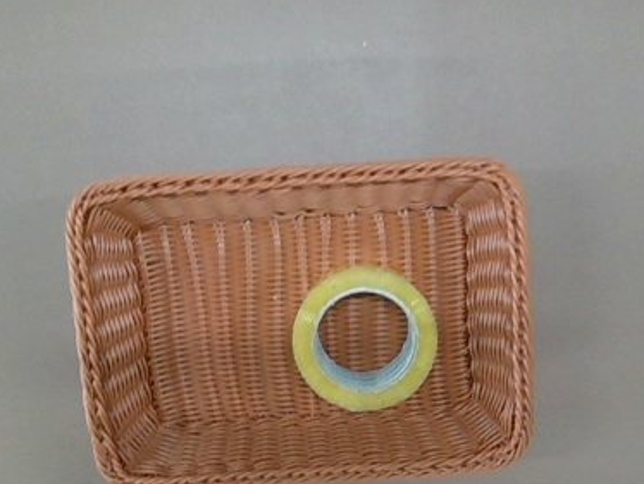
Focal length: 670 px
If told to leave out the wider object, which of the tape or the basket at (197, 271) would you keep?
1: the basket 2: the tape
2
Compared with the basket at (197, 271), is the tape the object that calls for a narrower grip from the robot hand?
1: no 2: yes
2
